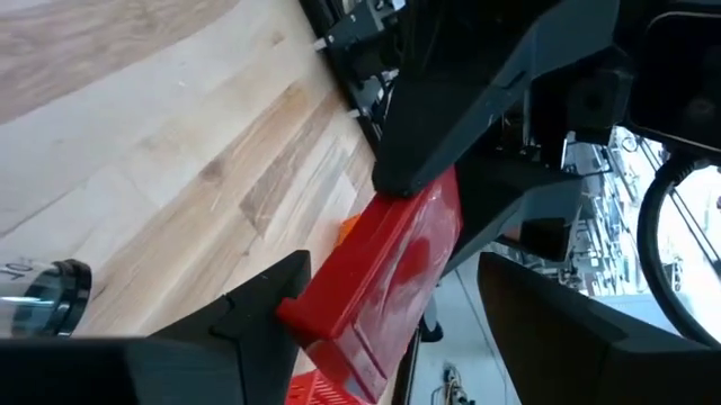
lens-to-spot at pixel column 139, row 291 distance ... 233 mm
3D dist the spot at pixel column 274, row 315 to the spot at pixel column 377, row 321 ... 22 mm
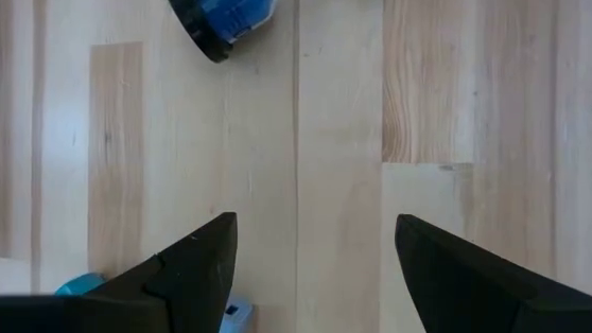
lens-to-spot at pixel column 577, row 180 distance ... 162 mm
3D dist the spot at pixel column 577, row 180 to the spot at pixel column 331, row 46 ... 133 mm
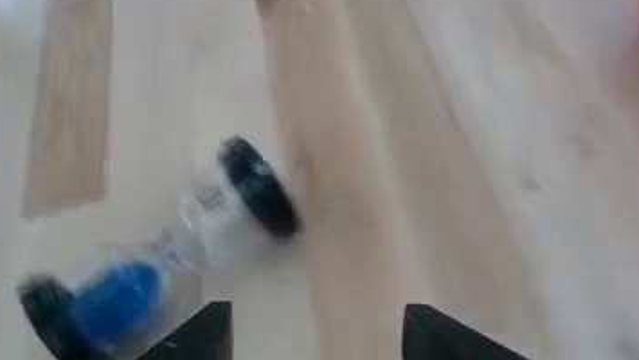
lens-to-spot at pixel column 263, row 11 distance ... 330 mm
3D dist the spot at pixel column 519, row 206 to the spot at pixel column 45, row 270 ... 205 mm
